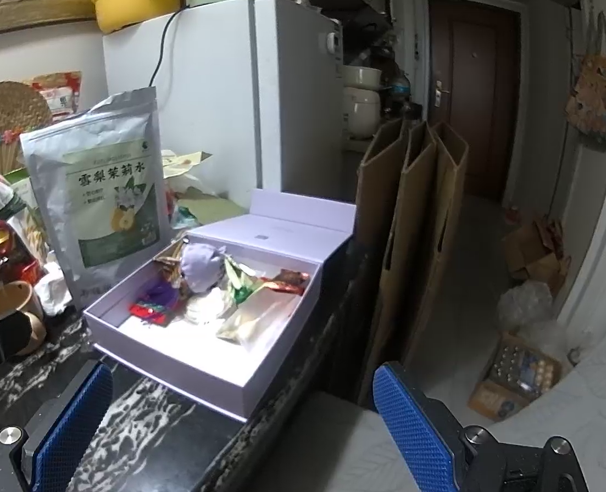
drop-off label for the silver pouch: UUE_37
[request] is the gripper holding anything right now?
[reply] No, the fingers are apart with nothing between them.
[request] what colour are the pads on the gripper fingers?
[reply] blue
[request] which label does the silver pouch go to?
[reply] UUE_37
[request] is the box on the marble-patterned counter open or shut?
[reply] It's open, with its lid folded back.
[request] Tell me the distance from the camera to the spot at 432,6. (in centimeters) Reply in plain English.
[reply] Approximately 243.8 cm.
